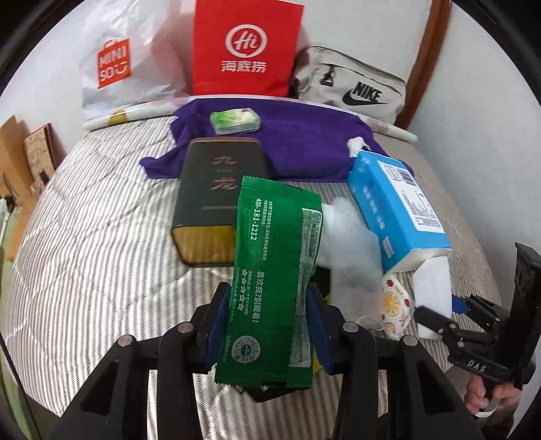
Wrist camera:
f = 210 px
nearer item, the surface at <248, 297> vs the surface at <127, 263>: the surface at <248, 297>
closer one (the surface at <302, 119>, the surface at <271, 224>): the surface at <271, 224>
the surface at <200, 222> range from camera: 5.3 inches
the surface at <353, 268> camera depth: 6.2 inches
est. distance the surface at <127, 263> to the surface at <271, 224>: 6.0 inches
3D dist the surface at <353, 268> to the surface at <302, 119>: 13.2 inches
